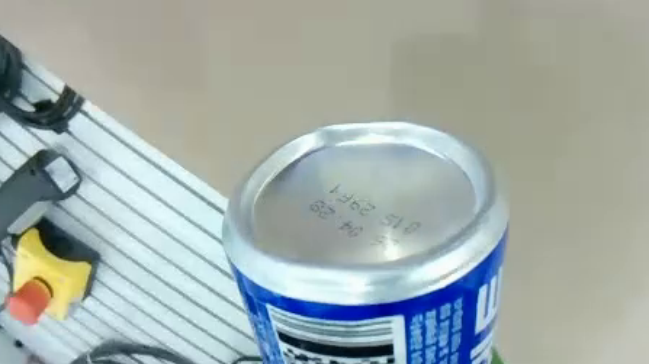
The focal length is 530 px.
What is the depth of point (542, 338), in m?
0.262
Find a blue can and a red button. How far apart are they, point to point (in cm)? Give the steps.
Blue can: at (370, 298), depth ≈ 7.4 cm
Red button: at (28, 306), depth ≈ 41.2 cm
Difference in the image plane ≈ 29.4 cm
Depth difference = 41.2 - 7.4 = 33.8 cm
Total distance = √(difference in the image plane² + depth difference²) = √(29.4² + 33.8²) = 44.8 cm
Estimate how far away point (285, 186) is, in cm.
9.1
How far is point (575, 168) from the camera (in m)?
0.209
